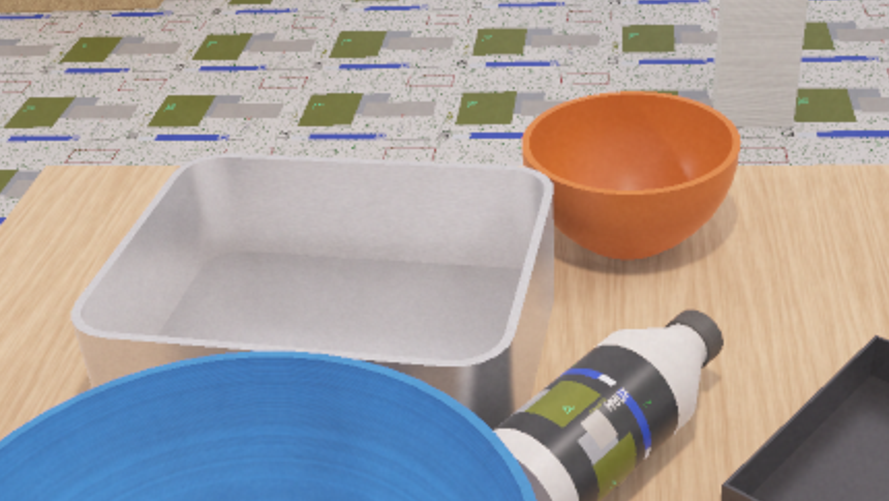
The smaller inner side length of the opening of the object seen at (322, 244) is 18.3 cm.
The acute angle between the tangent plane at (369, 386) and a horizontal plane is 77 degrees.
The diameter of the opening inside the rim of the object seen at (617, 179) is 12.3 cm.
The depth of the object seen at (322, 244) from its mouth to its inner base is 7.1 cm.
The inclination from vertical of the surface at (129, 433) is 26 degrees.
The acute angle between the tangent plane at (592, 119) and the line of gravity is 8 degrees.
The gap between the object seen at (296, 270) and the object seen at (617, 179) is 0.7 cm.
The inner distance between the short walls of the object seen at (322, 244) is 22.7 cm.
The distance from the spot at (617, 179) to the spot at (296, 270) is 22.4 cm.
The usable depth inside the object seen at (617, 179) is 6.1 cm.
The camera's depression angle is 33 degrees.
